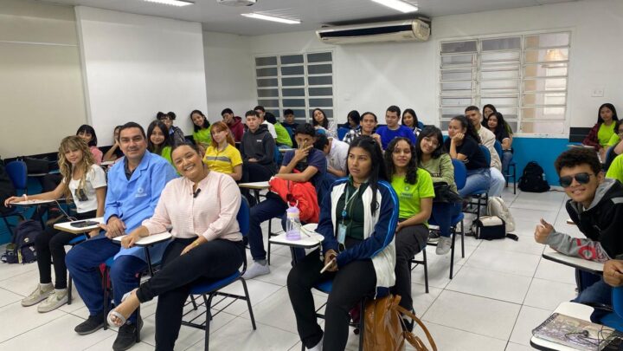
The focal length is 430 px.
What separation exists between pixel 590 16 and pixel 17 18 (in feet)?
26.2

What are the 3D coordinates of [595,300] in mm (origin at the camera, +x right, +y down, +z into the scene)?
(1321, 579, 1994)

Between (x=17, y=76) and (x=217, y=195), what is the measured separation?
173 inches

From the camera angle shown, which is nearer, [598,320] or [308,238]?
[598,320]

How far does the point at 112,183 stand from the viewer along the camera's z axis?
3.12 m

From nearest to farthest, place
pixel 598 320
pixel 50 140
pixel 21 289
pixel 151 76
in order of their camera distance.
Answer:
pixel 598 320, pixel 21 289, pixel 50 140, pixel 151 76

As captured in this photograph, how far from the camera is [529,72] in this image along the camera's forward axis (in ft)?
23.6

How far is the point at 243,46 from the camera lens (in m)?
9.66

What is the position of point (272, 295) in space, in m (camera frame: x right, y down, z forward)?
(-0.31, 0.98, 3.48)

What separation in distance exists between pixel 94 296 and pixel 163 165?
1.04 m

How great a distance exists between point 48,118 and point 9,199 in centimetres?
249

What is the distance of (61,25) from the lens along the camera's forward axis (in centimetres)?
584

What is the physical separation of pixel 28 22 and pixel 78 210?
3477 mm

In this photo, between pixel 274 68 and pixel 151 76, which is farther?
pixel 274 68

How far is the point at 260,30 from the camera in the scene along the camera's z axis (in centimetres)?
895

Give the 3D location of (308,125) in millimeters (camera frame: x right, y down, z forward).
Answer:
(-27, -449, 3838)

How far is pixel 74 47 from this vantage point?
19.7ft

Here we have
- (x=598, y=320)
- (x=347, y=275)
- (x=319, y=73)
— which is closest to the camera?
(x=598, y=320)

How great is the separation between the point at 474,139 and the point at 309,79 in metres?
5.29

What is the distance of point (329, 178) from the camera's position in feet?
12.8

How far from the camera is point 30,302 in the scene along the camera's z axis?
11.5ft

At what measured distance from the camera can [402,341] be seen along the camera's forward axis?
7.88 feet

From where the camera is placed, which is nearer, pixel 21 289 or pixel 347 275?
pixel 347 275
